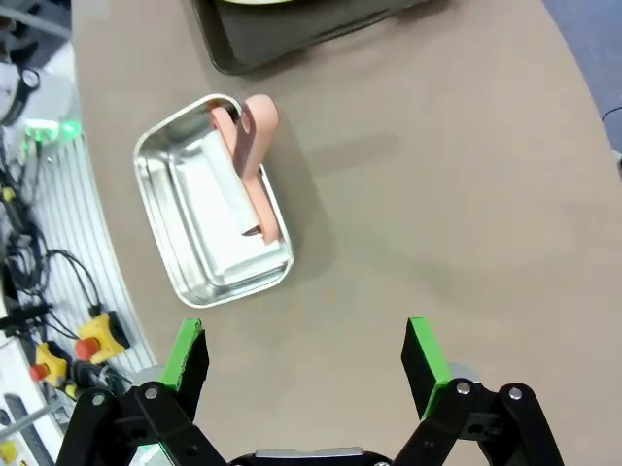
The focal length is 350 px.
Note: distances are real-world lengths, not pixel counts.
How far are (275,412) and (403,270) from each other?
0.222 meters

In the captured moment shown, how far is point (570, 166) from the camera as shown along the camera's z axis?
28.7 cm

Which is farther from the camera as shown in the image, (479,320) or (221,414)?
(221,414)

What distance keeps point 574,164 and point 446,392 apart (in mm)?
326

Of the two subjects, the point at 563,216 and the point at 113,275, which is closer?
the point at 563,216

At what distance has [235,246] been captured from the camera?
366mm

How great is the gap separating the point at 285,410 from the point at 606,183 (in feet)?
1.450

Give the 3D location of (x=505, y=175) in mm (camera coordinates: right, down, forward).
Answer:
(189, -63, 305)

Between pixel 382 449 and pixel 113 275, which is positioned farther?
pixel 113 275

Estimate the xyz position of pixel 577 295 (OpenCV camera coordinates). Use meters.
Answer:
(0.282, 0.059, 0.296)

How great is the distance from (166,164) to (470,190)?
12.51 inches

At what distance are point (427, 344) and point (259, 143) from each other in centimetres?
15.7

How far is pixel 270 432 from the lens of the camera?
1.259 ft

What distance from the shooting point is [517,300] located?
1.025 ft

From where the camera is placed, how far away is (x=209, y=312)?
1.257 feet

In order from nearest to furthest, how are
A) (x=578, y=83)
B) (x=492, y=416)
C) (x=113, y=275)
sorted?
(x=492, y=416) → (x=578, y=83) → (x=113, y=275)

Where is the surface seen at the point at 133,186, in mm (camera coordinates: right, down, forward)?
(-218, -65, 391)

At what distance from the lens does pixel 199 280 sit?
35.4 cm

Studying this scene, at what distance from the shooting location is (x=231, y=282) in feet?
1.186

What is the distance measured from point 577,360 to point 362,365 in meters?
0.253

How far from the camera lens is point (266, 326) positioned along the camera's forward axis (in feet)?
1.213

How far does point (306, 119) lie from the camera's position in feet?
1.119

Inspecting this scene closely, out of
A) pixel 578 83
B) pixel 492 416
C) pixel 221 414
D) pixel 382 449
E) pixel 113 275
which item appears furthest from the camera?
pixel 113 275
